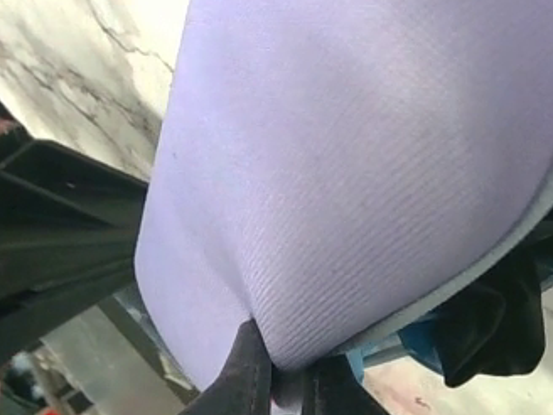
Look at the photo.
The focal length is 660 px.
**Question:** depth of pixel 22,17
Answer in inches.
**Answer:** about 12.9 inches

**Question:** depth of pixel 73,88
Answer in inches.
**Answer:** about 12.8 inches

**Question:** depth of pixel 456,51
Answer in inches.
**Answer:** about 3.1 inches

